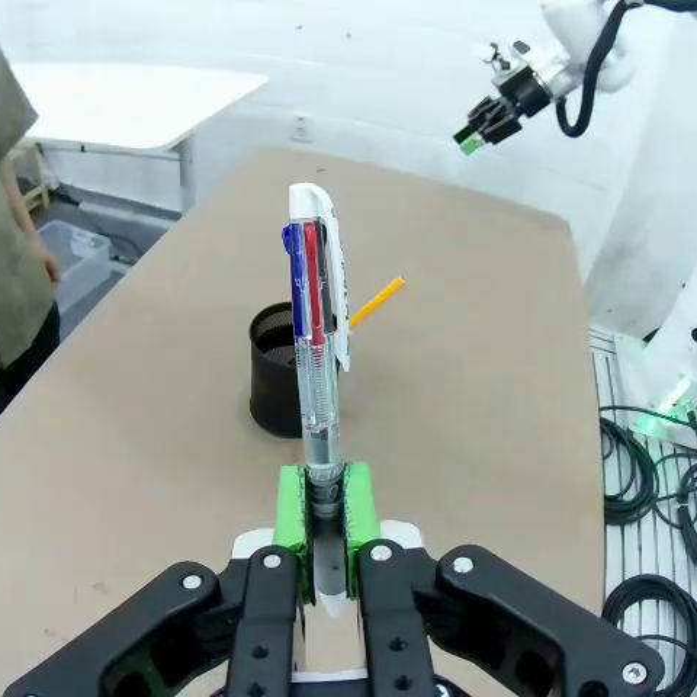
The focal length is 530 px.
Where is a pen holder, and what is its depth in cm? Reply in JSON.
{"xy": [273, 381], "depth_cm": 43.9}
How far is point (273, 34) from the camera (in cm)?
162.7
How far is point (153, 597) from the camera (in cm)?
9.1
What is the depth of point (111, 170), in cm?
229.8
